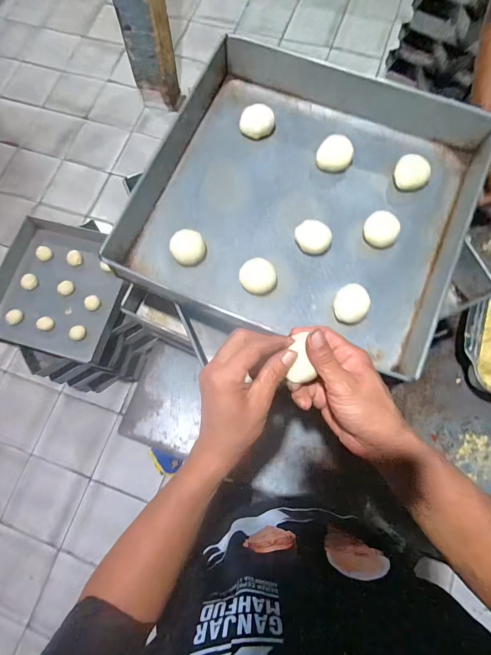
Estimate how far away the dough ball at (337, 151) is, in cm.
53.3
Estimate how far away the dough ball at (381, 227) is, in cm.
49.7
